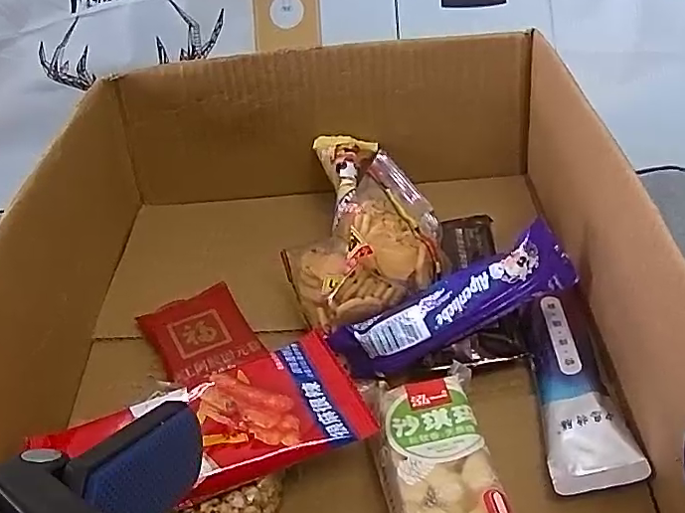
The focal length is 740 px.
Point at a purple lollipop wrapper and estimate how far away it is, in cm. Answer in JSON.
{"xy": [469, 299], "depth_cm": 34.2}
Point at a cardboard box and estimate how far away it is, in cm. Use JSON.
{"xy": [177, 183], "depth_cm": 48.1}
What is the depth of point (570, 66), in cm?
63.4
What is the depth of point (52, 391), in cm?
32.6
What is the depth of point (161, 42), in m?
0.625
